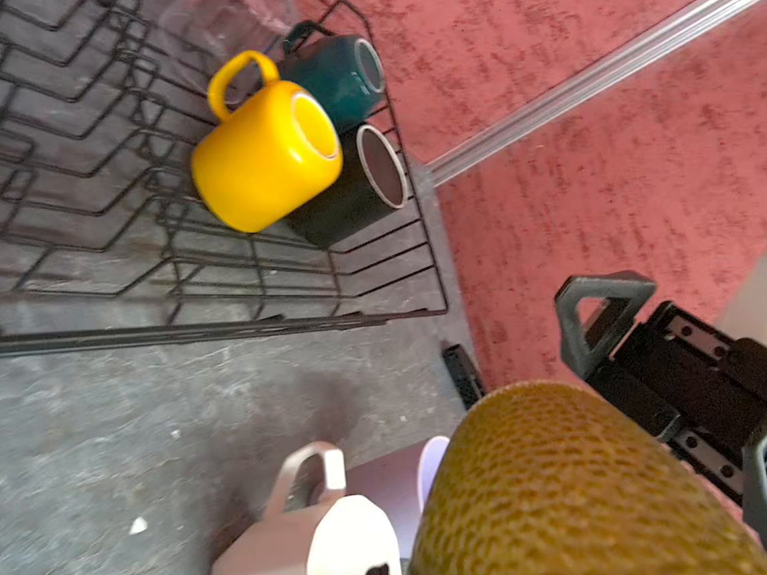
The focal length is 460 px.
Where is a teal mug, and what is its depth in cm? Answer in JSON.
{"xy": [333, 66], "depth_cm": 42.0}
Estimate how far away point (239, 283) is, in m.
0.410
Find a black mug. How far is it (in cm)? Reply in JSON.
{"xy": [364, 195], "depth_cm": 42.2}
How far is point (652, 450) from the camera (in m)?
0.081
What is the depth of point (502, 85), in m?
0.757
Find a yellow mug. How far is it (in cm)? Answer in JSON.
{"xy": [266, 159], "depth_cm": 33.8}
